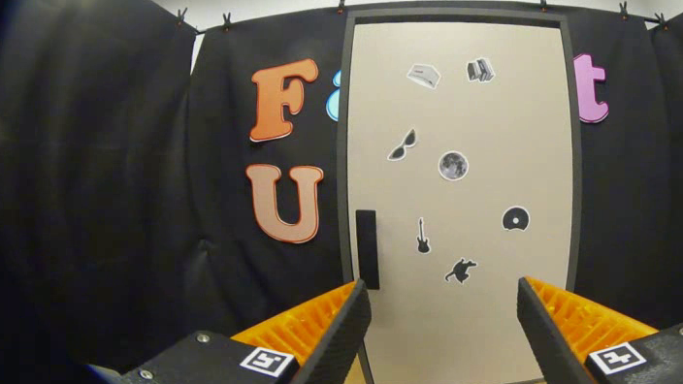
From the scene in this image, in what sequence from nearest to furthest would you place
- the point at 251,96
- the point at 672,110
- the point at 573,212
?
the point at 573,212 → the point at 672,110 → the point at 251,96

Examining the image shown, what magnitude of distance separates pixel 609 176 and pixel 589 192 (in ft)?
0.339

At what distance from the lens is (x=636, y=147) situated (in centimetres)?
72.4

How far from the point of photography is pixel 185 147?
1.180 meters

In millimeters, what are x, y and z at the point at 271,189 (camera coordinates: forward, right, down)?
(1132, -256, -4)

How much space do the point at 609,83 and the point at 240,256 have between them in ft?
5.148

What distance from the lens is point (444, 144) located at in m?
0.423

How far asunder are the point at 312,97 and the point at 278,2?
60.8cm

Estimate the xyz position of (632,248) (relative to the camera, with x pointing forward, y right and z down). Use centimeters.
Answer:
(76.2, 98.2, 28.6)

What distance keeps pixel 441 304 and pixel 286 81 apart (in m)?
0.985

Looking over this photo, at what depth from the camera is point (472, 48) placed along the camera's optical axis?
0.399 metres

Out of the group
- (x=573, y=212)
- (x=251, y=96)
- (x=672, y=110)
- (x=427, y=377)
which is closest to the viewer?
(x=573, y=212)

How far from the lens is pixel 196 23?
1.292 metres

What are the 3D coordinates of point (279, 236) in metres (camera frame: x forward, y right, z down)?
(1.137, -0.230, 0.183)

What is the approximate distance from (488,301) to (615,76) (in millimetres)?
1024

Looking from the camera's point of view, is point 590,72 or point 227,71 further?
point 227,71

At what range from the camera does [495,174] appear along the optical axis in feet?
1.333

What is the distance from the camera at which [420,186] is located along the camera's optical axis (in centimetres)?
43.7

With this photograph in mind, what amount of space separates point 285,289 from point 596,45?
1.561m

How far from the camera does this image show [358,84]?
450 mm

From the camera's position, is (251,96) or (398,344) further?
(251,96)

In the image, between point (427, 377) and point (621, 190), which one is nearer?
point (427, 377)

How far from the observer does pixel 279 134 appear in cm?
111.0
